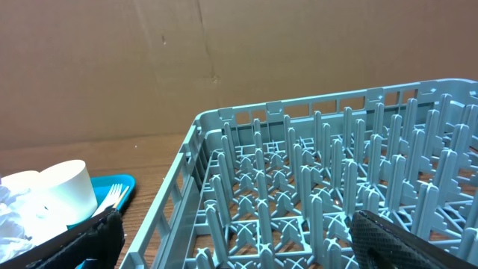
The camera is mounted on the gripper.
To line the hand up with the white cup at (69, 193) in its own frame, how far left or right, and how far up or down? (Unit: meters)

Left: 0.247 meters, down: 0.156 meters.

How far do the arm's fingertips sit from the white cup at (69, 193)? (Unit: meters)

Roughly 0.360 meters.

